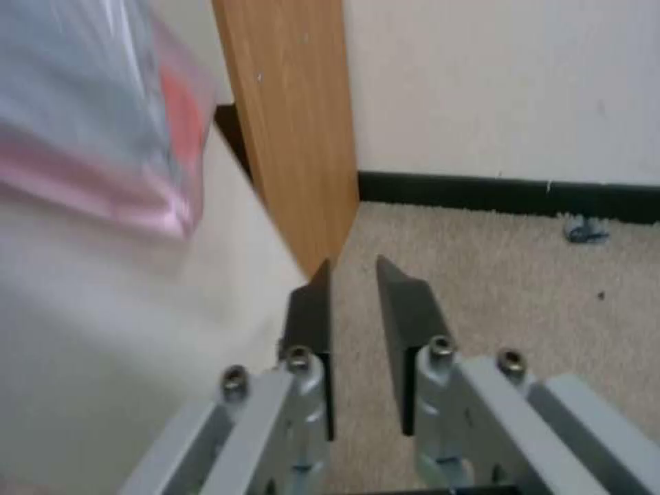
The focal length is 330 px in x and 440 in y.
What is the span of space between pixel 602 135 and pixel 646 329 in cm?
27.2

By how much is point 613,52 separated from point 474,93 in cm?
20.2

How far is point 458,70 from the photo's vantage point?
0.599 metres

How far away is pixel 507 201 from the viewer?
0.636 meters

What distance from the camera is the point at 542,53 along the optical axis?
546mm

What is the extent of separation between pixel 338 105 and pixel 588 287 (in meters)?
0.449

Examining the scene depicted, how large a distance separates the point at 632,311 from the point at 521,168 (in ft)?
0.874

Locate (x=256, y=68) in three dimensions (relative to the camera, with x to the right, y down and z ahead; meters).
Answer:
(-0.082, -0.153, 0.371)

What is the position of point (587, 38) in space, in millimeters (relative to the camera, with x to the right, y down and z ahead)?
(405, -251, 516)

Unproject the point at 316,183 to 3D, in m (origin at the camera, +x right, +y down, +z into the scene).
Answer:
(-0.021, -0.079, 0.524)

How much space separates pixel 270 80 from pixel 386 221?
1.109 feet

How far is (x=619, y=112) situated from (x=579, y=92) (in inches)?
2.69

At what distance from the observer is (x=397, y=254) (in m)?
0.599

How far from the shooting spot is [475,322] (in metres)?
0.488

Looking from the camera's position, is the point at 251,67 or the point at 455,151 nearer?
the point at 251,67

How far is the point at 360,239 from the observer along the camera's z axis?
0.640 metres

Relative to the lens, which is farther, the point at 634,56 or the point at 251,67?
the point at 634,56

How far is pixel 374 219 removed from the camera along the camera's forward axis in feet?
2.196

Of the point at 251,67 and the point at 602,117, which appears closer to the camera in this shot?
the point at 251,67

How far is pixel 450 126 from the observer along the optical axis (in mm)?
653

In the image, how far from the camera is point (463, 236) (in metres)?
0.601
